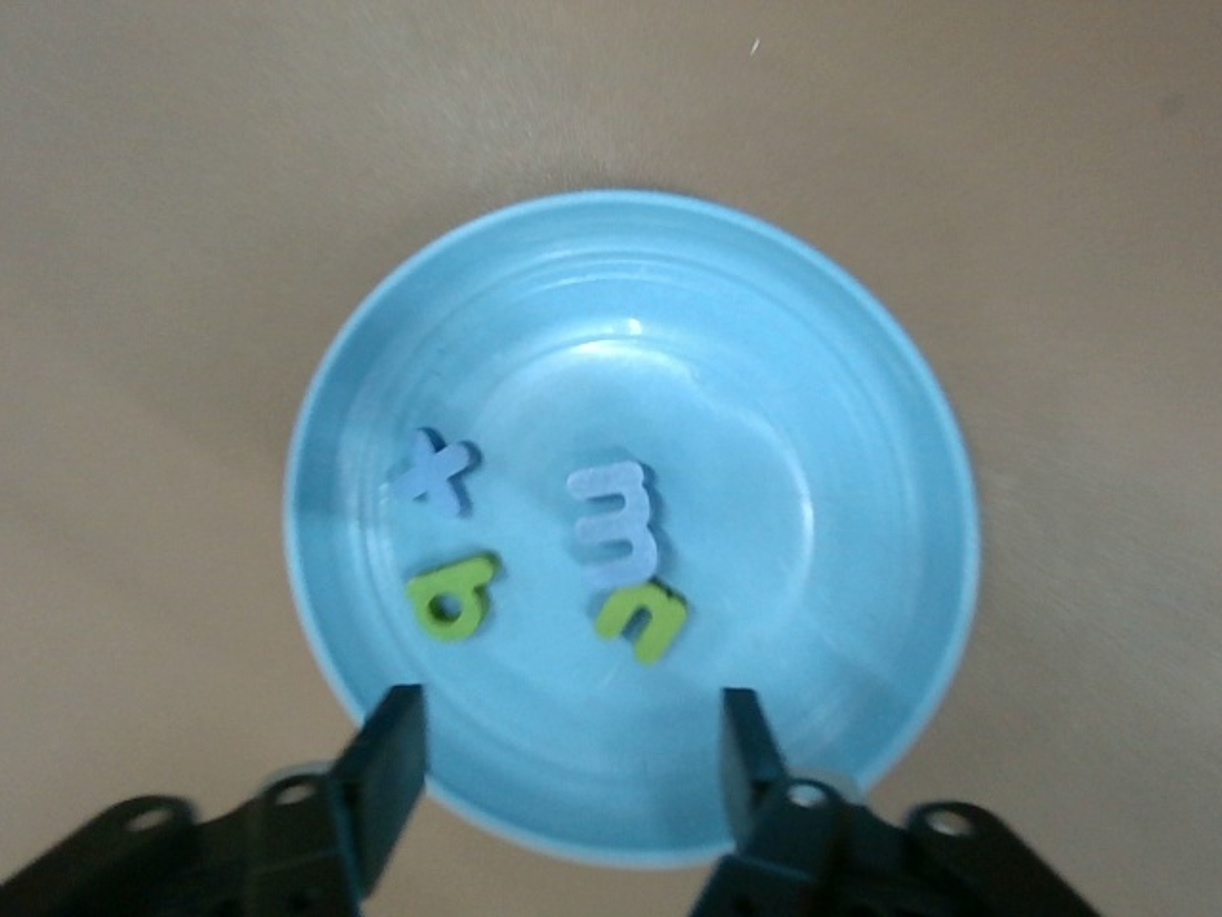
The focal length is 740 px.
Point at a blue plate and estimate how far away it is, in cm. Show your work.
Position in the image: (592, 329)
Edge pixels: (321, 661), (935, 383)
Apparent span = √((935 - 321)² + (661 - 383)²) = 674 px
Actual span ≈ 19.7 cm
Distance = focal length × actual span / apparent span = 740 × 19.7 / 674 = 21.6 cm
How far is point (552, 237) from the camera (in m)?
0.204
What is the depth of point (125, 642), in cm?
27.7
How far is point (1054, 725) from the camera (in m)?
0.229
